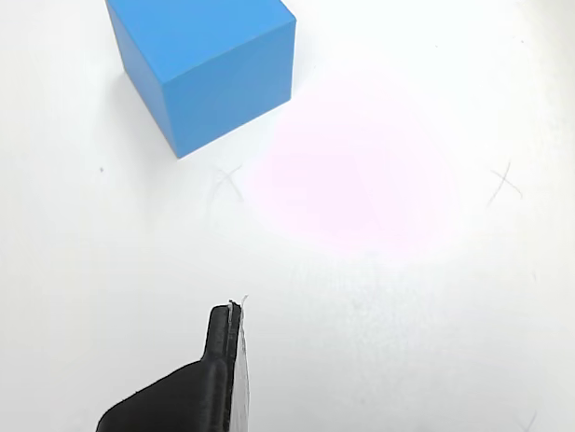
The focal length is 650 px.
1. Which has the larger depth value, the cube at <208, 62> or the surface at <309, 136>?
the surface at <309, 136>
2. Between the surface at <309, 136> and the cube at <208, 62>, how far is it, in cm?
about 5.9 cm
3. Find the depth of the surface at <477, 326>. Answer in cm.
about 21.5 cm
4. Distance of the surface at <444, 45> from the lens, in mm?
about 261 mm
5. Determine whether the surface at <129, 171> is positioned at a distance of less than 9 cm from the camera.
no
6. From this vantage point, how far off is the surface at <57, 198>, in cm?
about 22.8 cm
